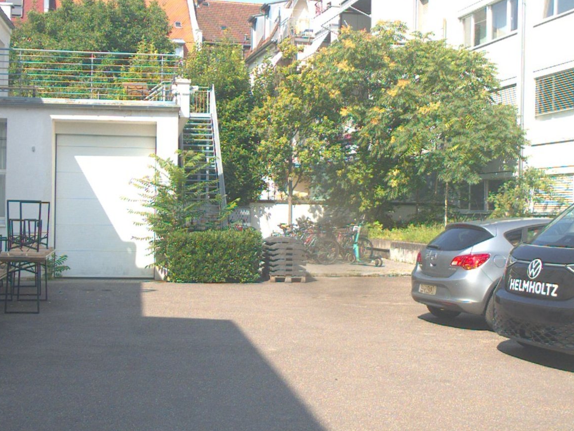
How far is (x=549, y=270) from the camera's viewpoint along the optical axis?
8.63 m

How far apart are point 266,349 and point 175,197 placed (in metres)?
10.3

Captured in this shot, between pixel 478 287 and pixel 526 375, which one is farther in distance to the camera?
pixel 478 287

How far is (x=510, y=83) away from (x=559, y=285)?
21.5 m

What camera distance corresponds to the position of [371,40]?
26612mm

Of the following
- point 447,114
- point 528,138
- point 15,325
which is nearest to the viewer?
point 15,325

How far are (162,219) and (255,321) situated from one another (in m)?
7.89

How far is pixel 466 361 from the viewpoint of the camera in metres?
8.75

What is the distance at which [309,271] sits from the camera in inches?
788

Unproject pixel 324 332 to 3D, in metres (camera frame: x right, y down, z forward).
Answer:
(0.48, 1.43, 10.44)

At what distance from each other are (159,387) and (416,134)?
1849 cm

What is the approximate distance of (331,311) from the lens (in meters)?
12.8

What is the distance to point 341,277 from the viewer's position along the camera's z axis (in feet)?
64.3

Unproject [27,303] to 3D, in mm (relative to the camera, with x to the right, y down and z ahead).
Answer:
(-4162, 1339, 12773)

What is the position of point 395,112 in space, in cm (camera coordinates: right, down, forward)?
(352, -318, 2655)

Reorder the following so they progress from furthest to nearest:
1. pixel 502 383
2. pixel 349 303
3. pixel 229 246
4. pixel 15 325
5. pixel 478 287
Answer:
pixel 229 246, pixel 349 303, pixel 478 287, pixel 15 325, pixel 502 383

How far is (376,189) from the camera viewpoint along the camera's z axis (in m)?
27.5

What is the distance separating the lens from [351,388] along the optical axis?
721cm

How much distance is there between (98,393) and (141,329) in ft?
11.6

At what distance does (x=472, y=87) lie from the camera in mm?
27606

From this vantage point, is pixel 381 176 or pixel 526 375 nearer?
pixel 526 375

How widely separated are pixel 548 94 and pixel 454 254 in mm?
17724
